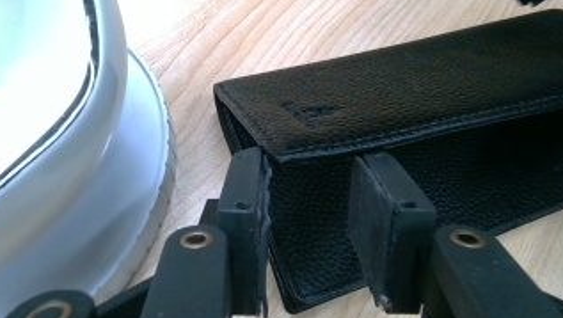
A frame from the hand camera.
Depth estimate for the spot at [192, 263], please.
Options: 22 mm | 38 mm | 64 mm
64 mm
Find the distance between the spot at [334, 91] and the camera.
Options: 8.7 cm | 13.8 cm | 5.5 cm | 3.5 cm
13.8 cm
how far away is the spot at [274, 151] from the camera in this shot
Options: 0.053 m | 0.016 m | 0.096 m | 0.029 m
0.096 m
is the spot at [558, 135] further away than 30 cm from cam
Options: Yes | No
No
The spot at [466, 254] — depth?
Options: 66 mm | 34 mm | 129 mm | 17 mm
66 mm
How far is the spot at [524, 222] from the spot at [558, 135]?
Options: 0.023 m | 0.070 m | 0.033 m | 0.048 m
0.048 m
